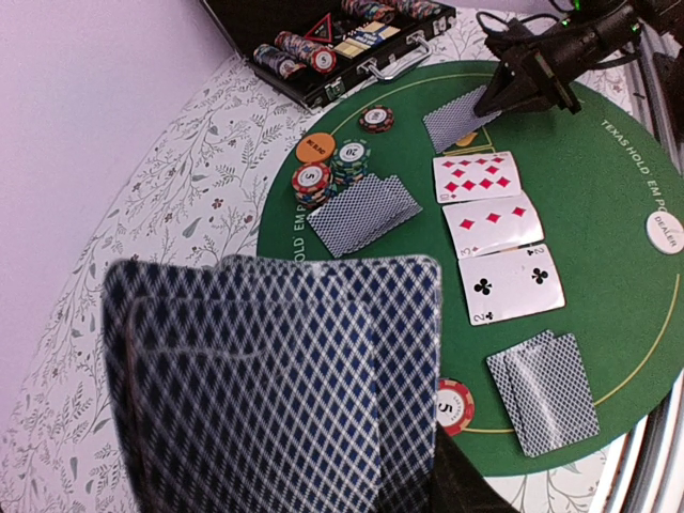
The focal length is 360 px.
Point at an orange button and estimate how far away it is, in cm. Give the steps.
Location: (316, 146)
Endpoints: (296, 149), (335, 145)
Size in the image = √((335 - 296)² + (149 - 145)²) = 39 px
Physical size ≈ 4.8 cm
Depth = focal length × physical size / size in the image = 360 × 4.8 / 39 = 44.3 cm
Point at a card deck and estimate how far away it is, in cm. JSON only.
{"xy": [483, 175], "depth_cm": 33.7}
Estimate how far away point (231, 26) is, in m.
0.50
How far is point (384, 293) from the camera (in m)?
0.08
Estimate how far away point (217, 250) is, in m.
0.40
